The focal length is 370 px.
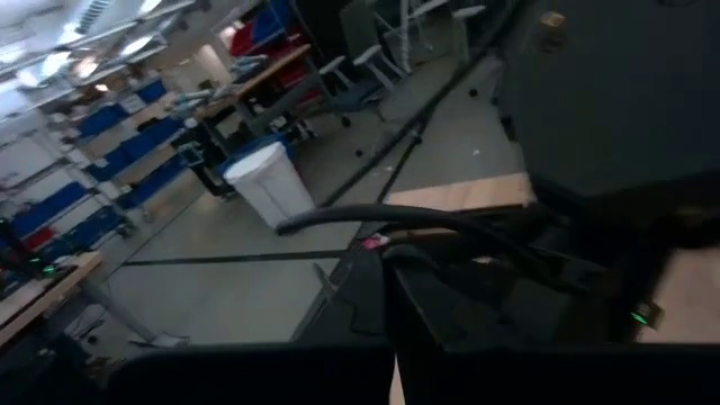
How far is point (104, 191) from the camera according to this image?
4.908 metres

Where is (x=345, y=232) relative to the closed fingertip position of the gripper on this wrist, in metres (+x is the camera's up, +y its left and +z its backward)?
(-0.162, 0.122, -2.388)

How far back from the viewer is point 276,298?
2.264m

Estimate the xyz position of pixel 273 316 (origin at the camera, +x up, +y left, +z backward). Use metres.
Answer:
(-0.646, 0.515, -2.118)

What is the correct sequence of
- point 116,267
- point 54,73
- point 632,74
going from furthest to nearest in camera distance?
point 54,73 > point 116,267 > point 632,74

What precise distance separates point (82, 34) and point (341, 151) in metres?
4.400

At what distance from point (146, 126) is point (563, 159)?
6.059m

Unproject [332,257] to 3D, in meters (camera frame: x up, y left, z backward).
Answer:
(-0.328, 0.192, -2.338)

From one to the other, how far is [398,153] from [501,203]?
8.322 ft

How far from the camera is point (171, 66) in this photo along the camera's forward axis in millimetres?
5344

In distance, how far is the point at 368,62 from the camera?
2.756m

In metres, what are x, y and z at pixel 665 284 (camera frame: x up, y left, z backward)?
(-0.083, -0.322, -0.382)

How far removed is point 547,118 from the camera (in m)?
0.098

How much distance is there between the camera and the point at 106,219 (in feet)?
16.155

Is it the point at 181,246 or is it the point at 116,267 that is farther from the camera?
the point at 116,267

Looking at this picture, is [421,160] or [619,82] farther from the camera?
[421,160]

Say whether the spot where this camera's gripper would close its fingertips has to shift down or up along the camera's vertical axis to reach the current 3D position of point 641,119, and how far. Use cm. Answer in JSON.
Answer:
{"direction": "up", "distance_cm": 3.9}

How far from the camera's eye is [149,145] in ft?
16.908

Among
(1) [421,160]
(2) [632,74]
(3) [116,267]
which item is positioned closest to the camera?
(2) [632,74]

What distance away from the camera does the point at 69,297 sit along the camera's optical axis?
7.061 ft

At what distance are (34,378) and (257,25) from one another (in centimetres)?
473.4

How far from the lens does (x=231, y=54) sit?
5229 mm

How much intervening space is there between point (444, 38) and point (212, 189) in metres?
3.564

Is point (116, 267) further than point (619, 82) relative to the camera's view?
Yes

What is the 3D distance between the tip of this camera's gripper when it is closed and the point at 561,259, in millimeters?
76

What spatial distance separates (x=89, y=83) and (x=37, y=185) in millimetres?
1589

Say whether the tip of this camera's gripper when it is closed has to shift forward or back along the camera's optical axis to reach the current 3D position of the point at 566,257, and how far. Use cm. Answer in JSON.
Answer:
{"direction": "forward", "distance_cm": 3.5}
